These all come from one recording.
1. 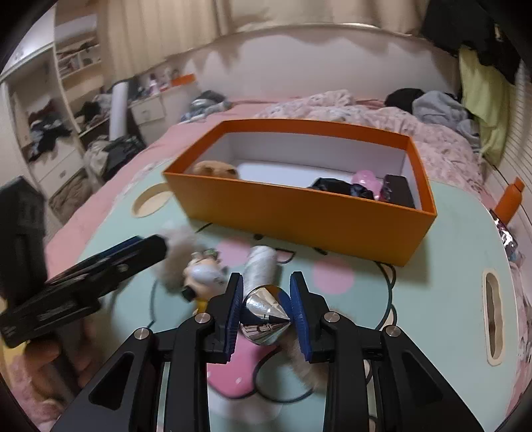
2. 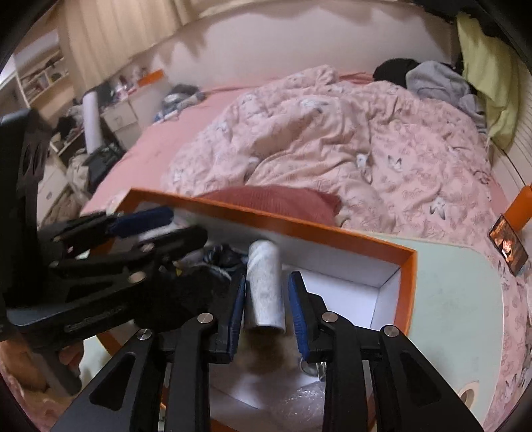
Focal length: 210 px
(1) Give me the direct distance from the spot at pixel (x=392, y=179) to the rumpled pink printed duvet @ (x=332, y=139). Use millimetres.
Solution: 183
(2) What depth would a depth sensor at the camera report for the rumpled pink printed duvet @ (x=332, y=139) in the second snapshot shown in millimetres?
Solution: 419
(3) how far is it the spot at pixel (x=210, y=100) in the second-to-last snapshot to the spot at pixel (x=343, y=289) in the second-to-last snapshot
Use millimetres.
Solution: 1580
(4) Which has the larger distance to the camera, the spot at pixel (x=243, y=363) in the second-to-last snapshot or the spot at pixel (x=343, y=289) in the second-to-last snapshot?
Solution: spot at pixel (x=343, y=289) in the second-to-last snapshot
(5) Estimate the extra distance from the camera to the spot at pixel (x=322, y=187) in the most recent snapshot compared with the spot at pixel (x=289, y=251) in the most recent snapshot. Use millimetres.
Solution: 208
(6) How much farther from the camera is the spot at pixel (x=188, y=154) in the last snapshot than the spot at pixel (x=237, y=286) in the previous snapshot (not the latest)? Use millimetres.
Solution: 576
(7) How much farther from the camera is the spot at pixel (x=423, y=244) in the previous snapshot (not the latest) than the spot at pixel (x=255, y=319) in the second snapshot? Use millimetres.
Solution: 54
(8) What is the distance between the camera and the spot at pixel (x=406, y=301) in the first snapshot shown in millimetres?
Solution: 127
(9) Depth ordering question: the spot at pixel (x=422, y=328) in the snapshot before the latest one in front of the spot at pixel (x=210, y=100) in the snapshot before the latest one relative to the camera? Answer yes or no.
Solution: Yes.
